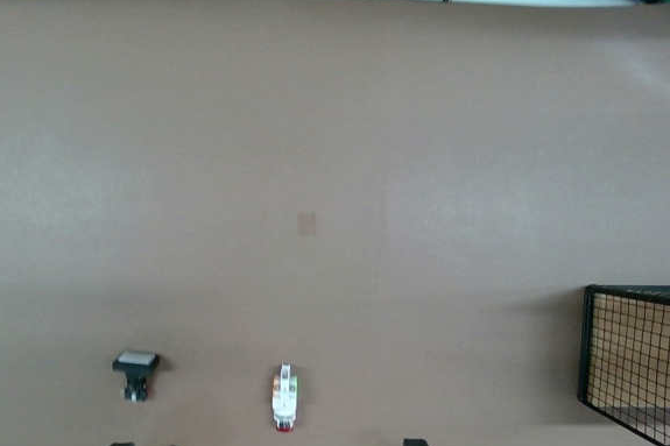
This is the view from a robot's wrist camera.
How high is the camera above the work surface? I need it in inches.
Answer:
22.9 inches.
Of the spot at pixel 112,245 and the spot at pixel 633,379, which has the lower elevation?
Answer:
The spot at pixel 112,245.
